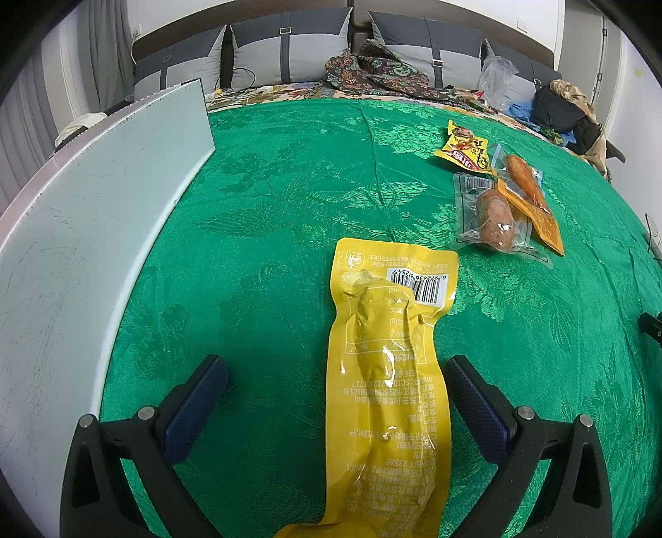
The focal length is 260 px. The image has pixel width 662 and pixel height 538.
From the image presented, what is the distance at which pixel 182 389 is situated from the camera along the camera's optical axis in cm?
7.5

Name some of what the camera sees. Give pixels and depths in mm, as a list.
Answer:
- yellow snack packet (389, 397): 86 mm

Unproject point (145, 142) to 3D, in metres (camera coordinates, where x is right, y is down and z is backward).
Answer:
(-0.150, -0.112, -0.136)

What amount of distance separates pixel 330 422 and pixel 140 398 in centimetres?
10.2

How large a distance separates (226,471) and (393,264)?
5.00 inches

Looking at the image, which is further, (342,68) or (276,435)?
(342,68)

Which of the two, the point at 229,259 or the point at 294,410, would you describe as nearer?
the point at 294,410

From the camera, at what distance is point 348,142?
0.830ft

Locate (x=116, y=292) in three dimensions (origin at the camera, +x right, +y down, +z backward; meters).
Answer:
(-0.142, 0.005, -0.121)

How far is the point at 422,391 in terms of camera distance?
87 mm

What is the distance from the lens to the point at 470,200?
0.628ft

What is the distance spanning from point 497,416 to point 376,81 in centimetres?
101.5

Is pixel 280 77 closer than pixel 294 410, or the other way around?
pixel 294 410

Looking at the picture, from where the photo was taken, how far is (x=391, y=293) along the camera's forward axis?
110mm

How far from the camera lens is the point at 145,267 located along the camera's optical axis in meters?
0.148

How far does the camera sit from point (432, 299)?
115 mm

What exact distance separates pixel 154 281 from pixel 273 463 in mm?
135

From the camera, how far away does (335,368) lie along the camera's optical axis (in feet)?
0.318
